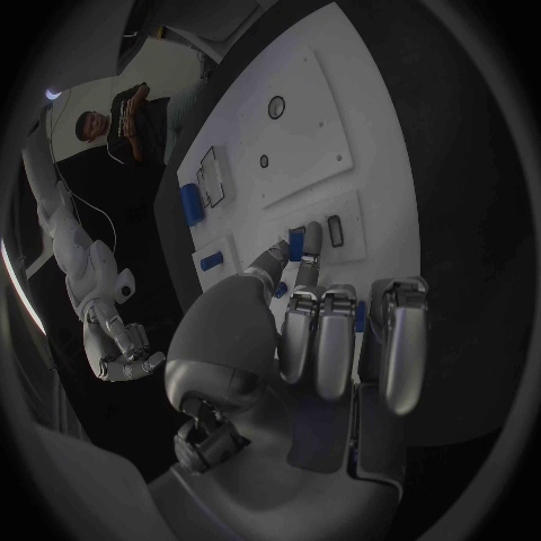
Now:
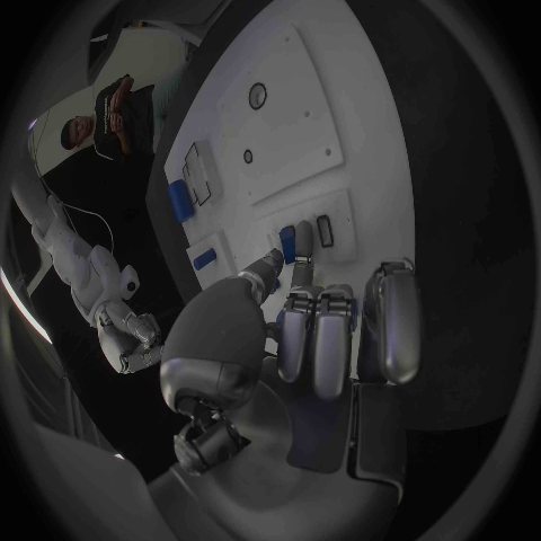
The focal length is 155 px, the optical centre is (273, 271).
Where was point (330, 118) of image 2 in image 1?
[341, 128]
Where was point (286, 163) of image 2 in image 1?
[300, 168]
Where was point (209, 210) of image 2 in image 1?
[219, 214]
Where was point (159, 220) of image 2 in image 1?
[166, 225]
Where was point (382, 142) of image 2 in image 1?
[386, 150]
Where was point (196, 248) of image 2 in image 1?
[203, 251]
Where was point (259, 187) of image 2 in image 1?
[273, 190]
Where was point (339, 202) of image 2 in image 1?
[349, 202]
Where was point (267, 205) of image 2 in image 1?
[279, 208]
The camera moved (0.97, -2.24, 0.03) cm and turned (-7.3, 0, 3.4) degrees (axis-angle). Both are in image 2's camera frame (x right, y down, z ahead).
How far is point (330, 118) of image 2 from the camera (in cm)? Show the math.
Match in image 1: (341, 128)
Lens distortion: too large to triangulate
Estimated depth ≈ 9.0 cm
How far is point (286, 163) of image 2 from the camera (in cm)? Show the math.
Match in image 1: (300, 168)
Lens distortion: too large to triangulate
Estimated depth ≈ 12.6 cm
